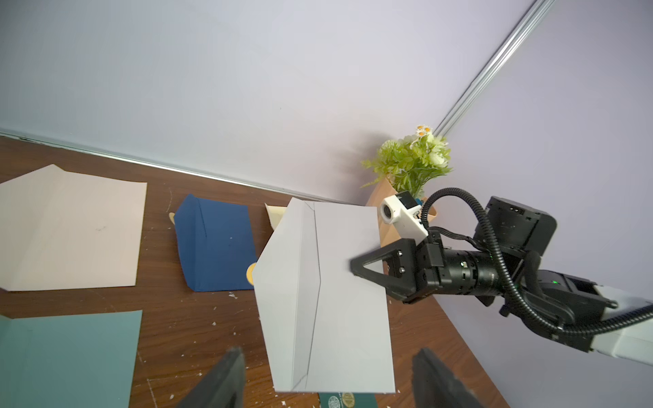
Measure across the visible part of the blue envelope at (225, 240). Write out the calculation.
True size ≈ 14.0 cm
Opposite edges: (178, 244), (253, 239)
Size in the image = √((253 - 178)² + (244 - 239)²) = 75 px
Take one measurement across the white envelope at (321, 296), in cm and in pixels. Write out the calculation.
True size ≈ 15.1 cm
Opposite edges: (257, 303), (384, 291)
Size in the image = √((384 - 257)² + (303 - 291)²) = 128 px
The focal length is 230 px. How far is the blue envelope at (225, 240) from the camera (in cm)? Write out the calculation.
Distance from the camera = focal length · true size / size in the image = 230 · 14.0 / 75 = 42.9 cm
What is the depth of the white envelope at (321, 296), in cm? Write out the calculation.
Distance from the camera = focal length · true size / size in the image = 230 · 15.1 / 128 = 27.1 cm
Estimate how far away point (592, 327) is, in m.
0.223
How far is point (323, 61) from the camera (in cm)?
50.7
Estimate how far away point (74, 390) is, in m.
0.232
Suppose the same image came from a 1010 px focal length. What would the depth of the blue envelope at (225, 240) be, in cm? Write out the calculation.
Distance from the camera = focal length · true size / size in the image = 1010 · 14.0 / 75 = 188.5 cm
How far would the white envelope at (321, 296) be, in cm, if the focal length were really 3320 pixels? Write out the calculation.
Distance from the camera = focal length · true size / size in the image = 3320 · 15.1 / 128 = 391.7 cm
